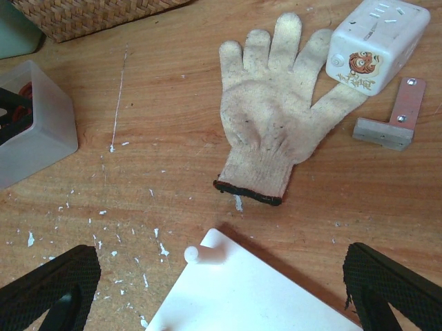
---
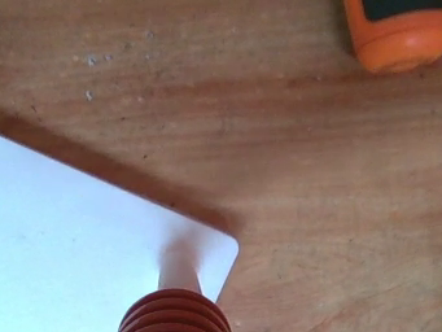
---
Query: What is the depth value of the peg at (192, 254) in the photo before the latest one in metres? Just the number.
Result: 0.180
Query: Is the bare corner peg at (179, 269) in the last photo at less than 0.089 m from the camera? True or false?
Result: False
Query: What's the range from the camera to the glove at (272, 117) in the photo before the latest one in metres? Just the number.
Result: 0.271
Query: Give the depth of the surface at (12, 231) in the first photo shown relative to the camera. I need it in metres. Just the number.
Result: 0.328
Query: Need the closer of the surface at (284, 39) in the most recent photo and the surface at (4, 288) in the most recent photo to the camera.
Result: surface at (4, 288) in the most recent photo
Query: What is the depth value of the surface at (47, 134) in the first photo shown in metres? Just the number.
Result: 0.298
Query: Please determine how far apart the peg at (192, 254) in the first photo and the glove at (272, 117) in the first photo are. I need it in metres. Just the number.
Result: 0.159
